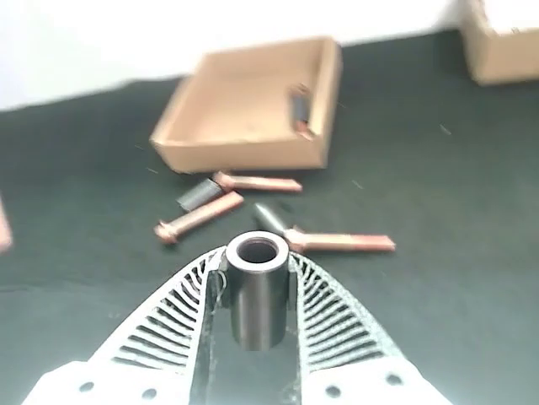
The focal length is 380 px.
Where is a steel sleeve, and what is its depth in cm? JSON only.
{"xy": [257, 308], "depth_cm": 12.5}
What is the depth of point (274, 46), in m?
0.415
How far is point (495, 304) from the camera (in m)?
0.233
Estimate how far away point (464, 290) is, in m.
0.242
